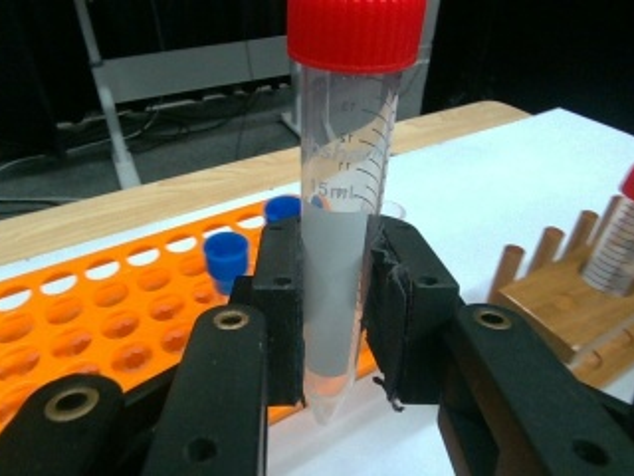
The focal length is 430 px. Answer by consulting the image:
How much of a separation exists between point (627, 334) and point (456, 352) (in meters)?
0.24

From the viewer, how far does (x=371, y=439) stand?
0.698 feet

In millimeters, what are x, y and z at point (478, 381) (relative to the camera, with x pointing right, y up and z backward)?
(23, -20, -62)

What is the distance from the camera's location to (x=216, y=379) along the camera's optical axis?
0.187 ft

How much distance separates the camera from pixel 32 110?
1347 millimetres

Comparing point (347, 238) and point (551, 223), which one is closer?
point (347, 238)

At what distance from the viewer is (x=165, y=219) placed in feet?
1.25

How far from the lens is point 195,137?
1.84 metres

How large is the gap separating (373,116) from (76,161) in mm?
1904

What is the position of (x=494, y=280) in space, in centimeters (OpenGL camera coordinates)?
(9.3, -2.3, -23.1)

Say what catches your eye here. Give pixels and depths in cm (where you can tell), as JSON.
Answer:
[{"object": "orange rack", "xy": [24, 328], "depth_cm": 20.4}, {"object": "clear red-capped tube", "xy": [349, 187]}]

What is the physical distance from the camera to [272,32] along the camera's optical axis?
203.9cm

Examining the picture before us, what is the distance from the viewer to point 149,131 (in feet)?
6.13

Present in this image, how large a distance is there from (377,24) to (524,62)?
1.33 meters

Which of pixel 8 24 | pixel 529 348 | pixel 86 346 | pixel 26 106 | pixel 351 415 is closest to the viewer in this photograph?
pixel 529 348

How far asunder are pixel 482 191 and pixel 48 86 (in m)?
2.00

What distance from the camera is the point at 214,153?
1.73m

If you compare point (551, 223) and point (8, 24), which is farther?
point (8, 24)
